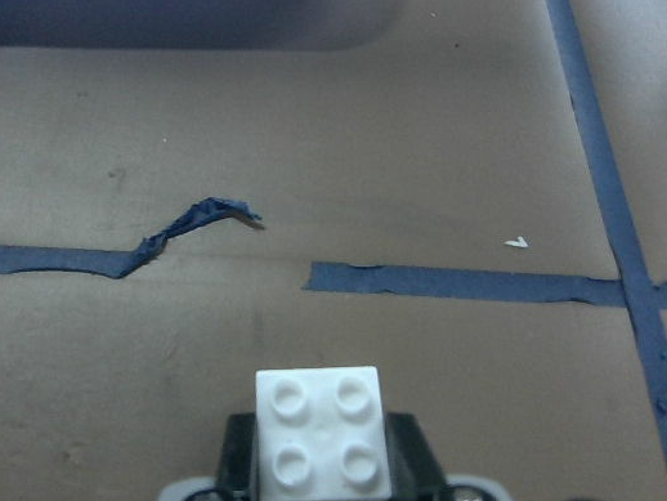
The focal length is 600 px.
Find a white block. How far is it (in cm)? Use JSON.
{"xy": [321, 438], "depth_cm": 14.6}
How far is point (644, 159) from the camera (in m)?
0.216
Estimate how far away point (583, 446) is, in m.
0.166
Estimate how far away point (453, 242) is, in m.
0.197
